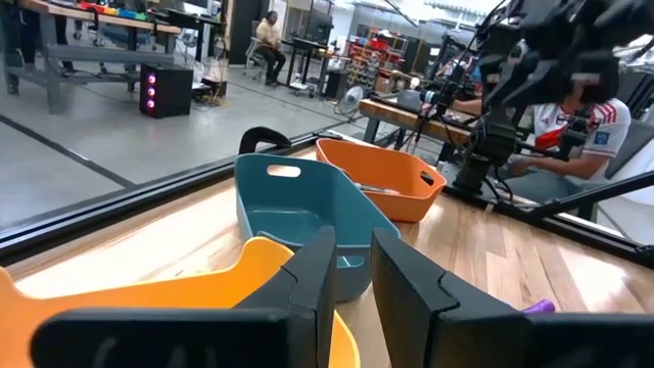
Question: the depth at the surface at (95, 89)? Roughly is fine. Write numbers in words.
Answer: three hundred eighty centimetres

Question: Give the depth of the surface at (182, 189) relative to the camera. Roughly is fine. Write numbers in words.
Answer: forty-five centimetres

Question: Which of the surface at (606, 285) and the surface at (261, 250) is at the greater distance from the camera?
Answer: the surface at (606, 285)

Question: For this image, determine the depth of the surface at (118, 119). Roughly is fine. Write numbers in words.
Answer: three hundred nineteen centimetres

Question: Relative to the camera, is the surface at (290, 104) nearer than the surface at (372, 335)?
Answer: no

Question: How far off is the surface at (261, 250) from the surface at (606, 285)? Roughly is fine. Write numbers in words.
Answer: fifty-three centimetres

